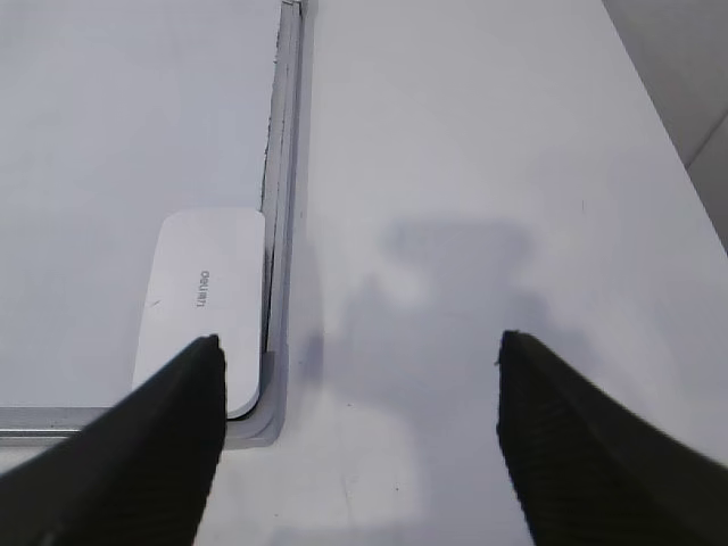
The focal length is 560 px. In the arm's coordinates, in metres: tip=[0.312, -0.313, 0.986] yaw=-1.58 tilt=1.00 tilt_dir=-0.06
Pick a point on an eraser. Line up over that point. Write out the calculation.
Eraser: at (206, 308)
Where the gripper would land: (328, 511)
Error right in the image: about -0.068 m
Error up in the image: about 0.093 m
Image right, in the arm's axes = (cos(yaw), sin(yaw)) = (cos(-1.58), sin(-1.58)) = (-0.009, -1.000)
Image up, in the arm's axes = (-sin(yaw), cos(yaw)) = (1.000, -0.009)
Move = error right * image right + error up * image up = -0.068 * (-0.009, -1.000) + 0.093 * (1.000, -0.009) = (0.094, 0.067) m
Target = tip + move = (0.312, -0.313) + (0.094, 0.067) = (0.406, -0.246) m
Length of the move = sqrt(0.094^2 + 0.067^2) = 0.115 m
Already lined up (within 0.02 m)? 0.115 >= 0.02, so no
